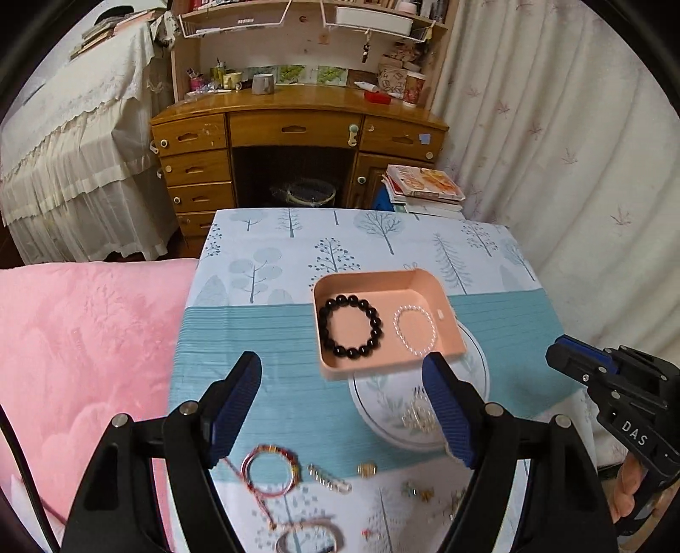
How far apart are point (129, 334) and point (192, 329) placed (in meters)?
0.248

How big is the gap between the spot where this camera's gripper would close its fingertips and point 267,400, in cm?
19.0

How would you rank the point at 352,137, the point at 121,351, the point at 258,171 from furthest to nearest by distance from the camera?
the point at 258,171
the point at 352,137
the point at 121,351

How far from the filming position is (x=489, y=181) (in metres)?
0.715

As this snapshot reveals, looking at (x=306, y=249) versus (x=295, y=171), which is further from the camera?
(x=295, y=171)

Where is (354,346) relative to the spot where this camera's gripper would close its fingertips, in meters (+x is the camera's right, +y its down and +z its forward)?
(0.020, 0.038, 0.195)

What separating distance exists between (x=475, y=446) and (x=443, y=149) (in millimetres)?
1159

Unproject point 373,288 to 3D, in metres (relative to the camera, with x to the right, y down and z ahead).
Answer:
(0.050, -0.001, 0.370)

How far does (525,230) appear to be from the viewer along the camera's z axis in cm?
58.1

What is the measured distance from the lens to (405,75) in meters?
0.895

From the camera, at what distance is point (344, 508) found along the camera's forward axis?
20.8 centimetres

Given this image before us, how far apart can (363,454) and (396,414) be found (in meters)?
0.063

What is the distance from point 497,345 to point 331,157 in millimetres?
1160

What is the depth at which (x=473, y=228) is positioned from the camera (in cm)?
51.7

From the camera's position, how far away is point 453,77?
0.747 m

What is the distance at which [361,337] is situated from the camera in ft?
1.096

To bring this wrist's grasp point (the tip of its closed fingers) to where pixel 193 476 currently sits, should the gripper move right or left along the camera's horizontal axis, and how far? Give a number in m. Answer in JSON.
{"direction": "left", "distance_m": 0.037}

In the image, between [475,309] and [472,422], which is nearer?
[472,422]

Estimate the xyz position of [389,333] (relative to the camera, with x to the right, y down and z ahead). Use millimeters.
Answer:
(68, 60, 342)

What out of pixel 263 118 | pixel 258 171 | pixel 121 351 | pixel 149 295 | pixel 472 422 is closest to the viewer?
pixel 472 422

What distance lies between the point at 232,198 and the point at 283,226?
2.468 ft

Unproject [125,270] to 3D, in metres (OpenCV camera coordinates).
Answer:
(-0.537, -0.046, 0.497)

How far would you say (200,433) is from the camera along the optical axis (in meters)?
0.066

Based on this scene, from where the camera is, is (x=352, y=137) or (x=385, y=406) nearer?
(x=385, y=406)

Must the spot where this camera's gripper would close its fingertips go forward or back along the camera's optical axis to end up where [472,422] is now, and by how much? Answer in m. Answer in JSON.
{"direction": "back", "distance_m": 0.062}

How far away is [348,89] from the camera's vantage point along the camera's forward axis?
1024 millimetres

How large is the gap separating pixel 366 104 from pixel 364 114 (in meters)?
0.108
